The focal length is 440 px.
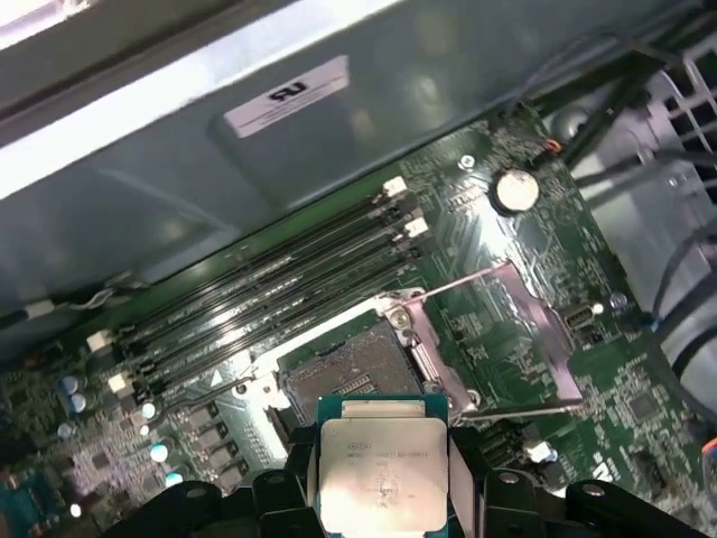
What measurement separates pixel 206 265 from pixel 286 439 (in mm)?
92

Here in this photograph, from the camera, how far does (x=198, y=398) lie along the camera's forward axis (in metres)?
0.211

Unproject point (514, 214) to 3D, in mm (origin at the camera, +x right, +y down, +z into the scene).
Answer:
(77, -30, 218)

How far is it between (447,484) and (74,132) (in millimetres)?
139

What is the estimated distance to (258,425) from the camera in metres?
0.211

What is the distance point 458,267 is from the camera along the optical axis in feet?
0.711

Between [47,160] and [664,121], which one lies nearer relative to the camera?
[47,160]

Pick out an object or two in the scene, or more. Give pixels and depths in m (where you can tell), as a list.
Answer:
- round coin battery (515,191): 0.212 m
- hinged load plate (548,336): 0.216 m
- green motherboard (627,405): 0.217 m
- thin wire lever (459,281)
- dark socket (348,376): 0.210 m
- computer case (169,214): 0.143 m

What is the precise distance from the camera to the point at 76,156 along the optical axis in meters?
0.065

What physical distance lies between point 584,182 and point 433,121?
9.7cm

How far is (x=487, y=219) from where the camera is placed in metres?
0.218

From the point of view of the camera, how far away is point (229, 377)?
212mm

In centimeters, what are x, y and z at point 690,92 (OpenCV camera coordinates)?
(15.8, -8.7, 20.9)

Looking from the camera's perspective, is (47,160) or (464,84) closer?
(47,160)

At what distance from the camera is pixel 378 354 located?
0.210m

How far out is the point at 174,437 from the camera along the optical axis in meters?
0.211

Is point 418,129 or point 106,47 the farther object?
point 418,129

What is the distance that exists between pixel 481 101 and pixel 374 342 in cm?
12.1
